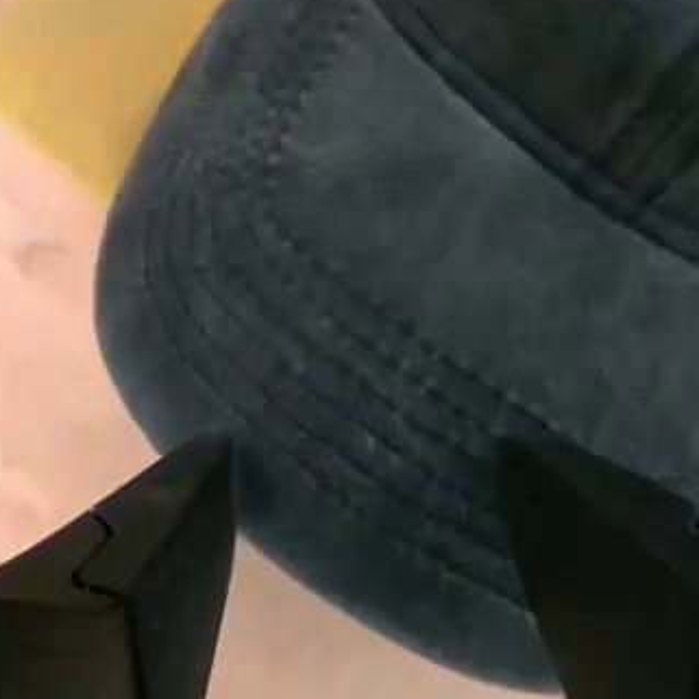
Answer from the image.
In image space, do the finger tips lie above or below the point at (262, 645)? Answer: Above.
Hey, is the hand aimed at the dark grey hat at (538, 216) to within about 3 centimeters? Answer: No.
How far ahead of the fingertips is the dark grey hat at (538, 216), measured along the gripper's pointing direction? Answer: 4.1 centimeters.
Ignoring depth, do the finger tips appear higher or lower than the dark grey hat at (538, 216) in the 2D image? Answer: Lower.
